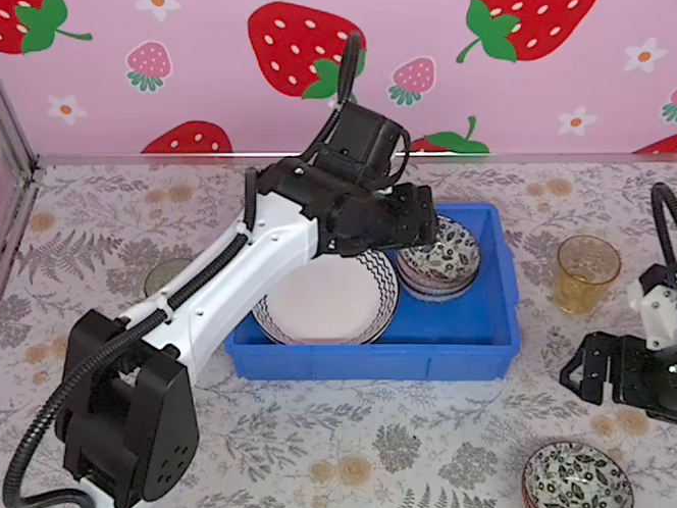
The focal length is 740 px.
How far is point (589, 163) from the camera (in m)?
1.239
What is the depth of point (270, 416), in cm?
95.3
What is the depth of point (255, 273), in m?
0.590
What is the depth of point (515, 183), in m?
1.217
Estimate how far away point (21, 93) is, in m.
1.170
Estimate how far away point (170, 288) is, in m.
0.561
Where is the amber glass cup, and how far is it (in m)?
(577, 278), 0.991 m
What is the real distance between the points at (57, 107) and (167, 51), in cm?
22.0
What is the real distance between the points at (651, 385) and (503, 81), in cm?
61.7
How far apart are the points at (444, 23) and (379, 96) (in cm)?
16.4
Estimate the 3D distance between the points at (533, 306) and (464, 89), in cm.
35.9
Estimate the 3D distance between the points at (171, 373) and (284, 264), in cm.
15.3
